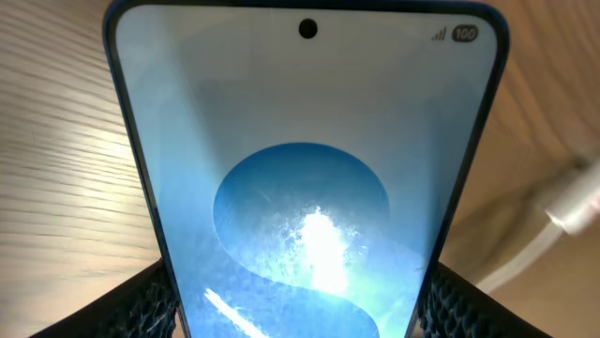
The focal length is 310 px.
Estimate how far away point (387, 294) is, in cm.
8.9
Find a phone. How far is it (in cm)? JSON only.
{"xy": [305, 104], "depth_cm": 6.6}
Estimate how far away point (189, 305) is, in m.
0.090
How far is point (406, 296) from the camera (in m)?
0.089
